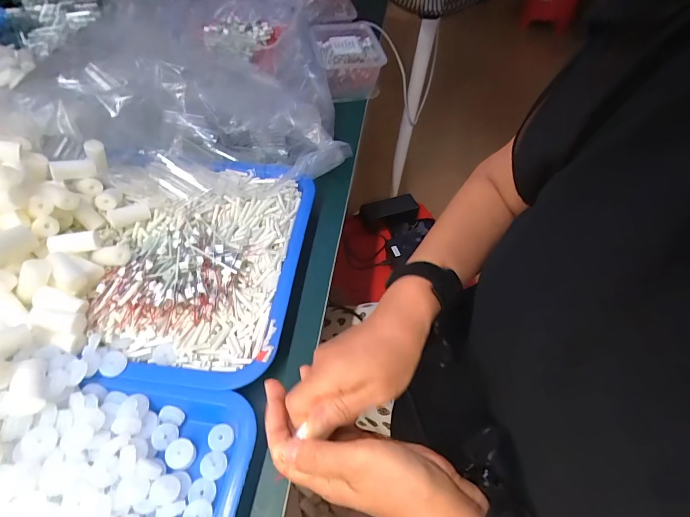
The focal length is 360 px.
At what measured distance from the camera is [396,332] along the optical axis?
0.906ft

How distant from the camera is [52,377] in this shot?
0.942 ft

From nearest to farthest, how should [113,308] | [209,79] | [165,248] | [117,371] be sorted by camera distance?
[117,371] → [113,308] → [165,248] → [209,79]

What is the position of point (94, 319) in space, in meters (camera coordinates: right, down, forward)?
(-0.239, 0.058, 0.338)

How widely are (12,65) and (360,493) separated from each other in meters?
0.76

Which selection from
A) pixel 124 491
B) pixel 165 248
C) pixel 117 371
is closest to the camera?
pixel 124 491

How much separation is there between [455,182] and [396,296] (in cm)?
192.8

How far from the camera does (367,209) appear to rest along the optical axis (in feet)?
2.55

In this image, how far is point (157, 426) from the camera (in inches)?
12.03

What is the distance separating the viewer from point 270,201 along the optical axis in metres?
0.45

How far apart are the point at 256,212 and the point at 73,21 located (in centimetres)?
69.1

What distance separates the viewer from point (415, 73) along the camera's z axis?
0.91 meters

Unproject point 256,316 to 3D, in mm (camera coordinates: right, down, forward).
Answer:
(-91, 60, 368)

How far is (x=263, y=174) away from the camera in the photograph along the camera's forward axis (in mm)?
481

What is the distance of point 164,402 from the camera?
1.014ft

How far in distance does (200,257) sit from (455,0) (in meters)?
0.73

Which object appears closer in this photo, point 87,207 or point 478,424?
point 478,424

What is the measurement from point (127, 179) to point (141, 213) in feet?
0.19

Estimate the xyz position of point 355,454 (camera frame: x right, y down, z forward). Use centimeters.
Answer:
(0.7, 12.6, 22.9)

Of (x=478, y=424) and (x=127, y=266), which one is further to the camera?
(x=127, y=266)

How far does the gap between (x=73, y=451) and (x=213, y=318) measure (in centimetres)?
14.4

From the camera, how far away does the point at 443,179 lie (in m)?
2.03

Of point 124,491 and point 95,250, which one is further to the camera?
point 95,250
